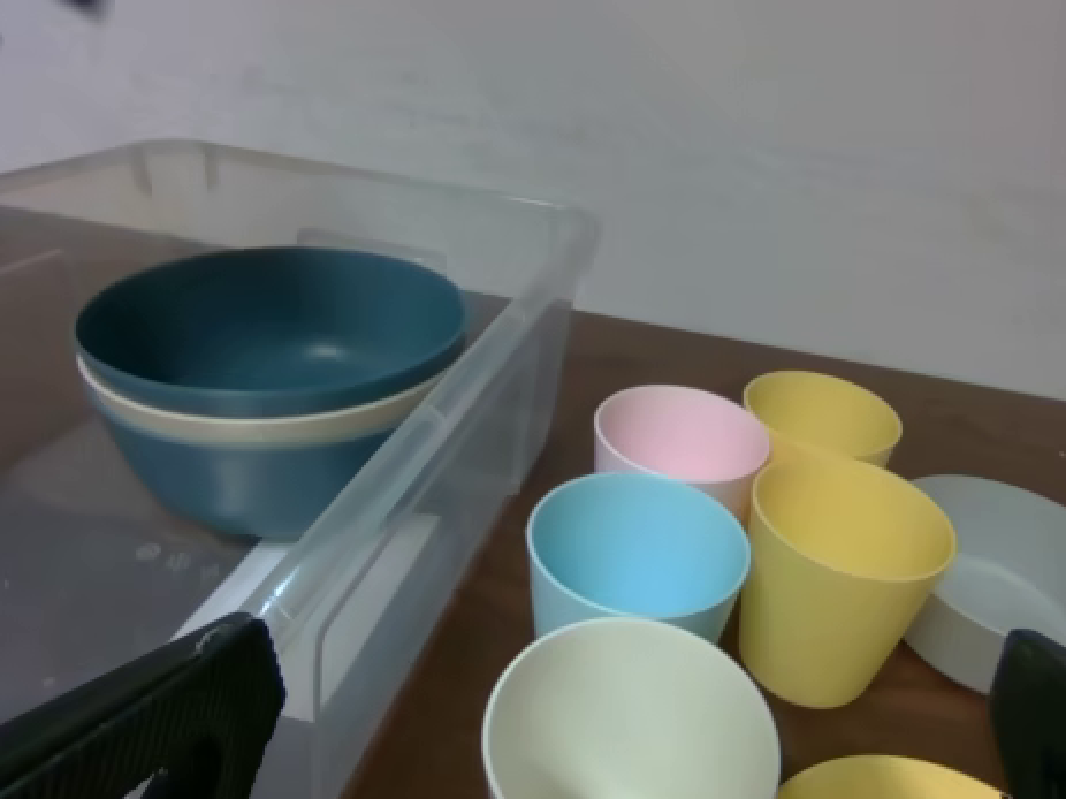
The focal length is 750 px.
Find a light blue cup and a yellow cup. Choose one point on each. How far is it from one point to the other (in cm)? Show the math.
Light blue cup: pixel (638, 542), depth ≈ 29.5 cm
Yellow cup: pixel (848, 528), depth ≈ 32.2 cm
Gap in the image plane ≈ 9.1 cm
Depth gap = 32.2 − 29.5 = 2.7 cm
Straight-line distance = √(gap in the image plane² + depth gap²) = √(9.1² + 2.7²) = 9.5 cm
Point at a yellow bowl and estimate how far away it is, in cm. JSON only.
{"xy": [857, 793], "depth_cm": 23.0}
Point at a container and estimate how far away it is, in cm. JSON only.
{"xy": [61, 574], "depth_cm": 31.3}
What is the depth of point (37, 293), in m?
0.36
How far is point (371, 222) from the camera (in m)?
0.42
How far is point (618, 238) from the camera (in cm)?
59.3
